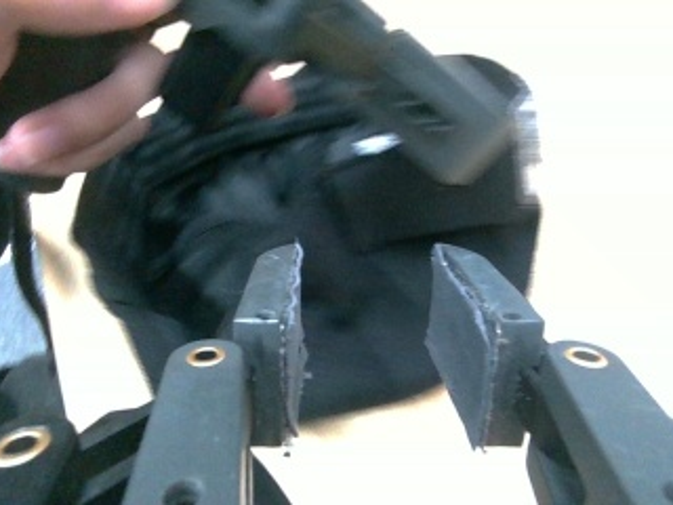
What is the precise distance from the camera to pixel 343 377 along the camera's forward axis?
0.179 meters

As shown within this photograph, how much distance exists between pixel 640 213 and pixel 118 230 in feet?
0.816

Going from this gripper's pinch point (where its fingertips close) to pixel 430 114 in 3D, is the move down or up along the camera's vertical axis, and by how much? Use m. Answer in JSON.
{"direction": "up", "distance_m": 0.045}

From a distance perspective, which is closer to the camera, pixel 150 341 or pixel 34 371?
pixel 150 341

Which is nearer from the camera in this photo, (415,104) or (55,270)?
(415,104)

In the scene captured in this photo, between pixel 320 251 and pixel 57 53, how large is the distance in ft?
0.403

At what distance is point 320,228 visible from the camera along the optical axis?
21.5cm

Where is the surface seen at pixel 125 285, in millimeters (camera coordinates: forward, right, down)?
(210, -99, 15)

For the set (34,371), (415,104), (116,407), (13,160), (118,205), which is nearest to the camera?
(415,104)

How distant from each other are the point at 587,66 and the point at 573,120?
0.060 metres

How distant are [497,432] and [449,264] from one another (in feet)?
0.111

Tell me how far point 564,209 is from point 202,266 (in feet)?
0.562

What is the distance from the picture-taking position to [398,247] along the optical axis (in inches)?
7.95

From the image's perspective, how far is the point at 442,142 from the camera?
0.400 feet

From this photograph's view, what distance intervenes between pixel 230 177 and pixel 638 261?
0.643 ft

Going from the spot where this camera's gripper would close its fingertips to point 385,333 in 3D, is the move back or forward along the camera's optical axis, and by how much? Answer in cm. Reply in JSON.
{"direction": "forward", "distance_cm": 7.5}

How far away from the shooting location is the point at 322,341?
7.42 inches

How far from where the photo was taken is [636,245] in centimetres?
19.9

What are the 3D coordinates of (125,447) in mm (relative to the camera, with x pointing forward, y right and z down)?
(63, -30, 27)

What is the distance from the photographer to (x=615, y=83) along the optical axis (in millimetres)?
276

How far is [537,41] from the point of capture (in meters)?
0.314

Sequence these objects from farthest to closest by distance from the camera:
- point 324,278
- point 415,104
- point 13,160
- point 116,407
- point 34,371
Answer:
point 34,371
point 324,278
point 116,407
point 13,160
point 415,104

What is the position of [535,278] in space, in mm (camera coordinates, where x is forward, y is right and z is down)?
(193, 83, 11)

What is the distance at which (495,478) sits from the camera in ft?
0.507

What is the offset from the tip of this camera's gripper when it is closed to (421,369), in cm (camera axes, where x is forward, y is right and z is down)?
(6.5, 2.6, 3.7)

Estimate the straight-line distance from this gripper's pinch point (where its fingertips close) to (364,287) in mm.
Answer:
87

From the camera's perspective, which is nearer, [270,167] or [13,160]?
[13,160]
